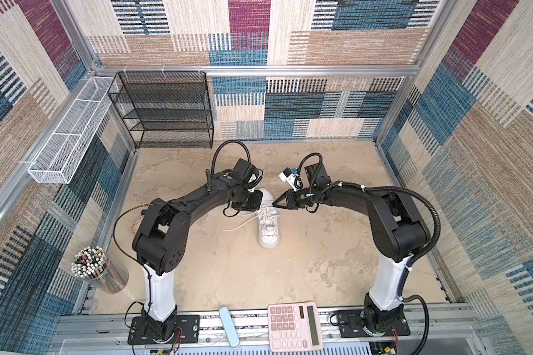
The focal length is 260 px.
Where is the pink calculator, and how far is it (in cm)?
(300, 321), 73.9 cm
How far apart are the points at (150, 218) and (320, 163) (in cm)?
53.6
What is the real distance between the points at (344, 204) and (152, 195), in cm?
74.2
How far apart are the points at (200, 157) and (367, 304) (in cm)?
83.4
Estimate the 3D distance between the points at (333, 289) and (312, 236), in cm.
18.1
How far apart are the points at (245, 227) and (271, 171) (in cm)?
29.0
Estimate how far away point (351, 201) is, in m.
0.652
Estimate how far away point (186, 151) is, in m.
1.203
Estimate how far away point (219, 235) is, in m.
0.935
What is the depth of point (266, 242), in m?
0.876
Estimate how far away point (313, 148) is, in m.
1.209
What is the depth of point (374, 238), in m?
0.566
